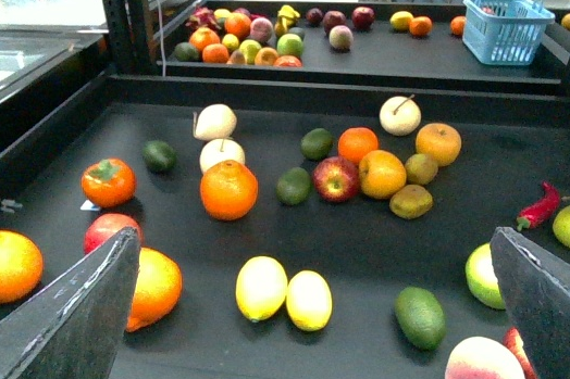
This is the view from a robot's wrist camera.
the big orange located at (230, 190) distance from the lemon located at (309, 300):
22.7 cm.
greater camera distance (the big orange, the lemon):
The big orange.
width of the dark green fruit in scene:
5.5 cm.
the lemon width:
6.0 cm.
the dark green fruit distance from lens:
51.4 cm.
